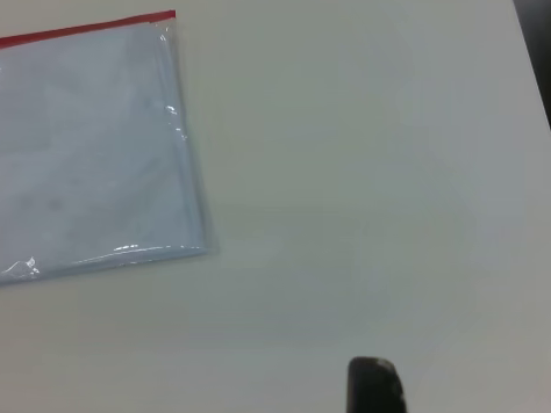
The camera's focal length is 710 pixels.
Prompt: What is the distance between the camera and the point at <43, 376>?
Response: around 46.3 cm

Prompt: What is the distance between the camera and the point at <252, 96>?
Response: around 60.1 cm

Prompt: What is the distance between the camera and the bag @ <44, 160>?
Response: around 54.9 cm

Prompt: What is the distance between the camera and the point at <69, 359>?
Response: around 47.0 cm

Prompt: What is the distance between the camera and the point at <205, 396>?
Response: around 46.5 cm

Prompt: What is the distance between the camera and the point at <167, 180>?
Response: around 55.0 cm

